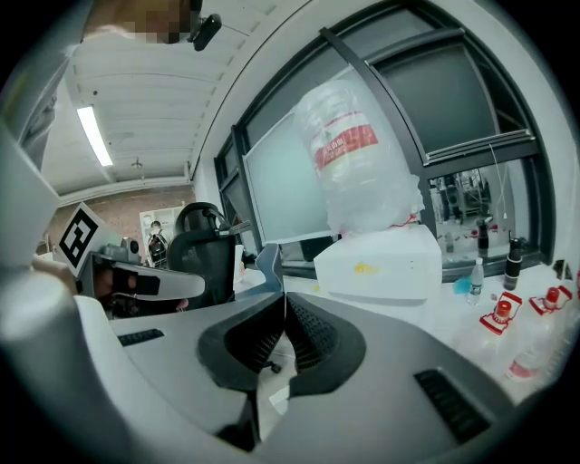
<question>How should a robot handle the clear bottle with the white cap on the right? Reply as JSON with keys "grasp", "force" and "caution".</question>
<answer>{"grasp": "close the jaws around the sides of the body, keeping the bottle upright", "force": "light, since thin plastic can crumple", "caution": "avoid knocking the dark bottle next to it"}</answer>
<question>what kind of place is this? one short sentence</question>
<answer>It's an indoor workspace with a white ceiling, a strip light and dark-framed windows.</answer>
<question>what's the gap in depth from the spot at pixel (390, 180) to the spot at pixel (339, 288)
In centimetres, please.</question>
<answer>6.3 centimetres</answer>
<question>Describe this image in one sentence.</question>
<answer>A fisheye view past a grey and black gripper shows a large plastic-wrapped water bottle on a white dispenser, with small bottles and red-handled items to the right, a black chair to the left, and dark-framed windows behind.</answer>
